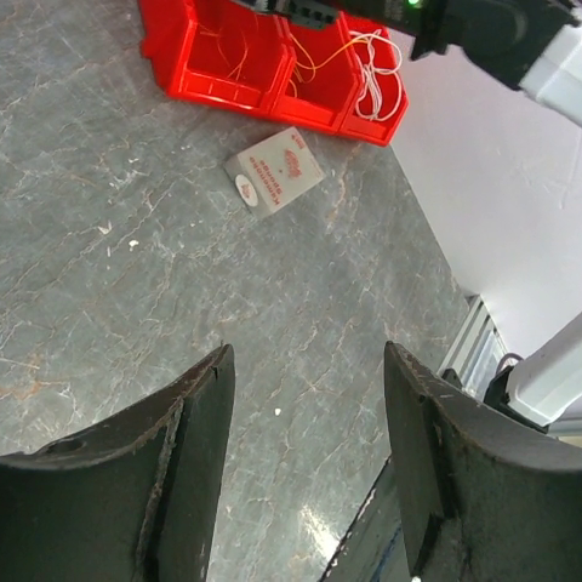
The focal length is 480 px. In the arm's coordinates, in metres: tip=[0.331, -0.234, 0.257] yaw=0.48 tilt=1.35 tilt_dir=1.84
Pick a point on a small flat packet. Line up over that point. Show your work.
Small flat packet: at (273, 172)
Going straight down, the gripper lands at: (53, 427)
Offset right in the image ≈ 0.152 m
Offset up in the image ≈ 0.268 m
Image right, in the arm's axes = (cos(yaw), sin(yaw)) = (cos(0.48), sin(0.48)) = (0.887, 0.462)
Image up, in the arm's axes = (-sin(yaw), cos(yaw)) = (-0.462, 0.887)
Move = offset right · image right + offset up · image up = 0.152 · (0.887, 0.462) + 0.268 · (-0.462, 0.887) = (0.011, 0.308) m
Goal = tip + move = (0.331, -0.234) + (0.011, 0.308) = (0.342, 0.074) m
Length of the move = √(0.011² + 0.308²) = 0.308 m
Already lined up (within 0.02 m)? 0.308 ≥ 0.02, so no
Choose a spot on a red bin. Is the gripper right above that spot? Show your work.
Red bin: at (178, 62)
Going straight down, the gripper lands at: (53, 427)
Offset right in the image ≈ 0.022 m
Offset up in the image ≈ 0.301 m
Image right, in the arm's axes = (cos(yaw), sin(yaw)) = (cos(0.48), sin(0.48)) = (0.887, 0.462)
Image up, in the arm's axes = (-sin(yaw), cos(yaw)) = (-0.462, 0.887)
Move = offset right · image right + offset up · image up = 0.022 · (0.887, 0.462) + 0.301 · (-0.462, 0.887) = (-0.120, 0.277) m
Goal = tip + move = (0.331, -0.234) + (-0.120, 0.277) = (0.211, 0.043) m
Length of the move = √((-0.120)² + 0.277²) = 0.302 m
Lined up (within 0.02 m)? 0.302 ≥ 0.02, so no
